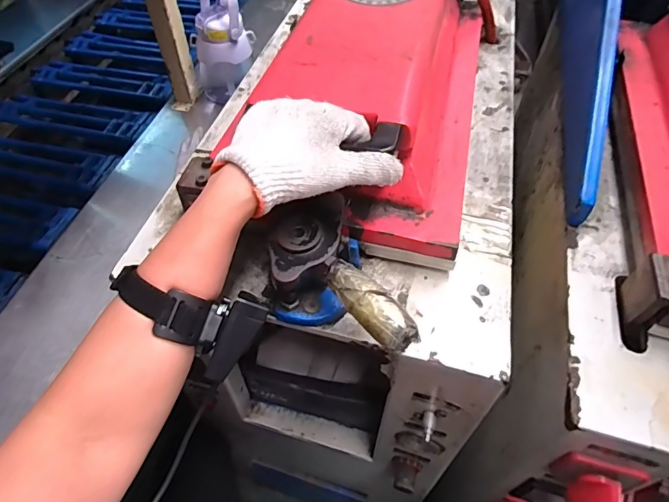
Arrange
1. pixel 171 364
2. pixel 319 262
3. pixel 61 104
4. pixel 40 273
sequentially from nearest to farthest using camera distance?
1. pixel 171 364
2. pixel 319 262
3. pixel 40 273
4. pixel 61 104

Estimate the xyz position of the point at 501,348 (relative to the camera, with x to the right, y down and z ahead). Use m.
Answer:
(0.146, 0.085, 0.427)

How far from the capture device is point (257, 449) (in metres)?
0.932

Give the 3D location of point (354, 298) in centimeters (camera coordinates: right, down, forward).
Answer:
(1.5, 3.7, 37.5)

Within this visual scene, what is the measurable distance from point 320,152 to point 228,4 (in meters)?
0.547

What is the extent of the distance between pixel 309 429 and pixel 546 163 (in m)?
0.530

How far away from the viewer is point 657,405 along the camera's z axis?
0.399m

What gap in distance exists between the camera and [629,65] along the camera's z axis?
0.622m

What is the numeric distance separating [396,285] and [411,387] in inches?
4.03

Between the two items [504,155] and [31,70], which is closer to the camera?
[504,155]

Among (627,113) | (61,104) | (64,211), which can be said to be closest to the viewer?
(627,113)

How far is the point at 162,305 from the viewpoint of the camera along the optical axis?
0.326 meters

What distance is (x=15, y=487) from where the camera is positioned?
26.4 cm

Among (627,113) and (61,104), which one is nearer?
(627,113)

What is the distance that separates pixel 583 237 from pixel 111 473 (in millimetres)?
478

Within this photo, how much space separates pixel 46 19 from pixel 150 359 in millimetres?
1682

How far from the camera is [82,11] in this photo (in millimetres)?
1178

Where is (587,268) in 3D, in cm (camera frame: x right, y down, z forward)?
(24.7, 1.5, 47.7)

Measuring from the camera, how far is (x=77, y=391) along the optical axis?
307mm

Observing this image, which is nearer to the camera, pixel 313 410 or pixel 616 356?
pixel 616 356

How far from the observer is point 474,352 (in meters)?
0.425

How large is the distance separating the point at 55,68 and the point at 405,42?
0.946 m

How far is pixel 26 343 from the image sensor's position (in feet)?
1.934
